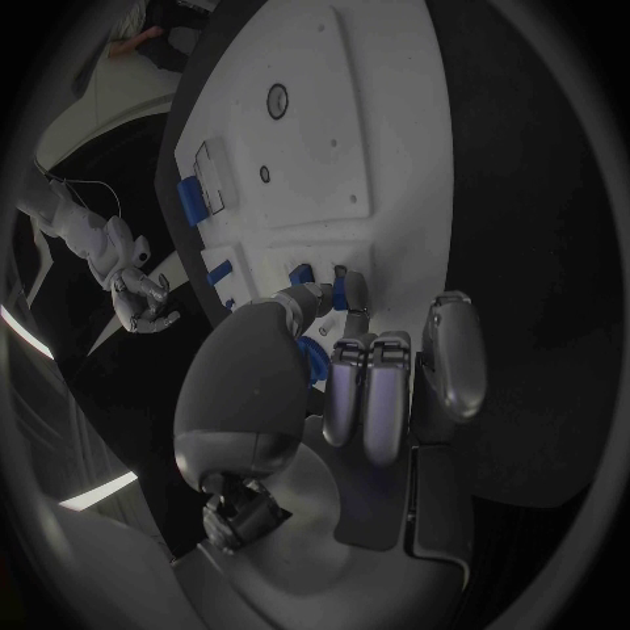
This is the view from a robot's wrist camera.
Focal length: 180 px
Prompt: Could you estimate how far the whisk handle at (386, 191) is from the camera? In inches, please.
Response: Whisk handle not visible

Prompt: Locate a small blue peg with one point.
Response: (339, 299)

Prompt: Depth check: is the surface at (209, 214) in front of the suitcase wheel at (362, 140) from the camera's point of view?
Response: Not found

